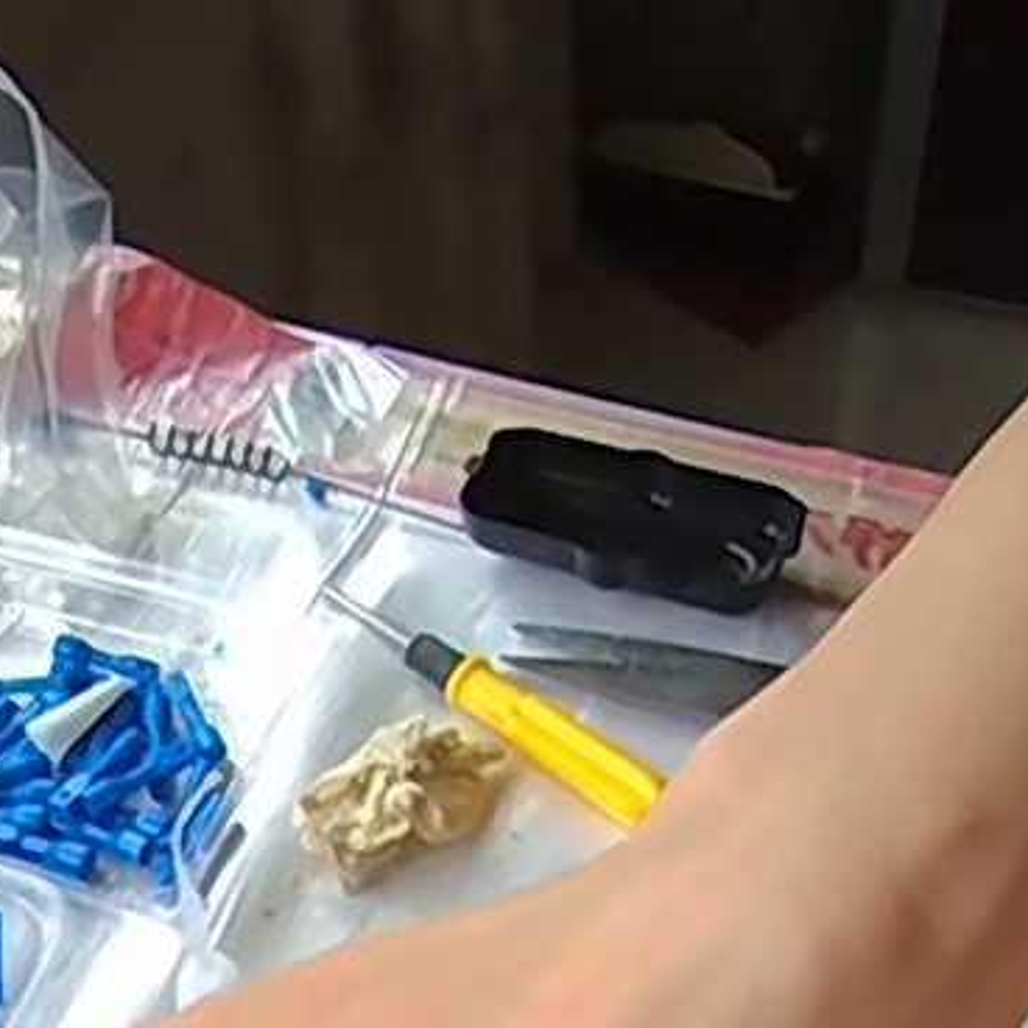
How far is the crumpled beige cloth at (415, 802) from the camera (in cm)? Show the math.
Endpoints: (300, 841), (504, 745)
Physical size ≈ 6.6 cm
Size in the image = √((504 − 300)² + (841 − 745)²) = 225 px
Focal length ≈ 1670 px
Depth = focal length × physical size / size in the image = 1670 × 6.6 / 225 = 49.0 cm
